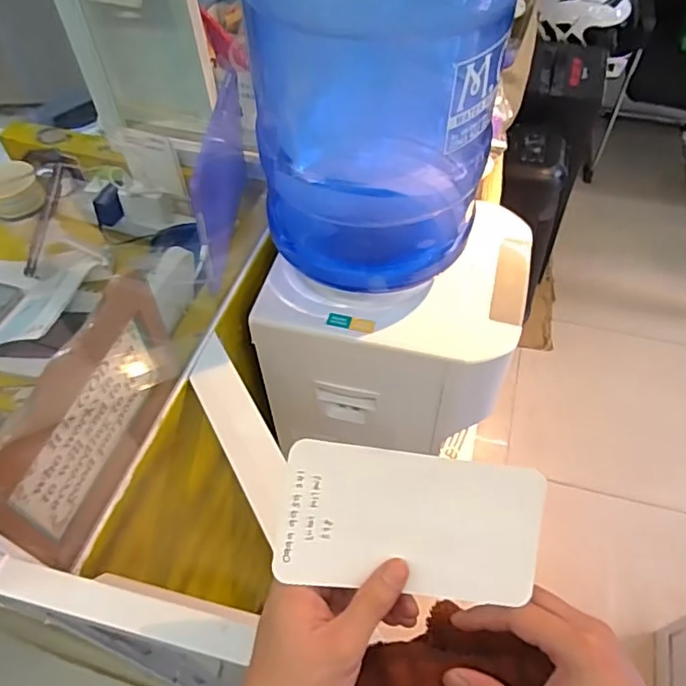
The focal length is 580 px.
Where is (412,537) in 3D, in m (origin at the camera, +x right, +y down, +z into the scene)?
(0.044, 0.123, 0.359)

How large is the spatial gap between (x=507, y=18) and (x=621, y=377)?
1484 mm

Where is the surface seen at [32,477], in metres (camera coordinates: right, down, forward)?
(-0.243, 0.106, 0.457)

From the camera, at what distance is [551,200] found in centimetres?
148.4

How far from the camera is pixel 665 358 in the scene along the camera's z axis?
172.4 centimetres

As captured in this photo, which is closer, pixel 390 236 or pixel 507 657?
pixel 507 657

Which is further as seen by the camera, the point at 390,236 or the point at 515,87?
the point at 515,87

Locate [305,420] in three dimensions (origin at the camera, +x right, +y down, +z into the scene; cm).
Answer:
(-5.7, 12.0, 88.5)

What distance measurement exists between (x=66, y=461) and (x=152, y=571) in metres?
0.247

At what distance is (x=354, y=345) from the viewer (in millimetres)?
730

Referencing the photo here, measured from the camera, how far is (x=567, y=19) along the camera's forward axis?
67.55 inches

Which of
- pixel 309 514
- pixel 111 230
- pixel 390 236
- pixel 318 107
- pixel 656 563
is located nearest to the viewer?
pixel 309 514

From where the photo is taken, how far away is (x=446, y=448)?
1092 millimetres

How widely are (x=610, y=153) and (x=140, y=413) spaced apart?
225.0 cm

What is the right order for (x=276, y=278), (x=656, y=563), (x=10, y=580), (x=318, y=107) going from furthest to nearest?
(x=656, y=563), (x=276, y=278), (x=318, y=107), (x=10, y=580)

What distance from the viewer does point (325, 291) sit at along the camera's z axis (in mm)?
767

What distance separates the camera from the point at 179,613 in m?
0.414

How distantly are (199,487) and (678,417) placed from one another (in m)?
1.469

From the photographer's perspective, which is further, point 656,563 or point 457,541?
point 656,563

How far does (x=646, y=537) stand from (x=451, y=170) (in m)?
1.333

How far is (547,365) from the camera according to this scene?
182.2cm

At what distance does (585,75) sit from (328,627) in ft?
5.579

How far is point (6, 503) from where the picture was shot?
421mm
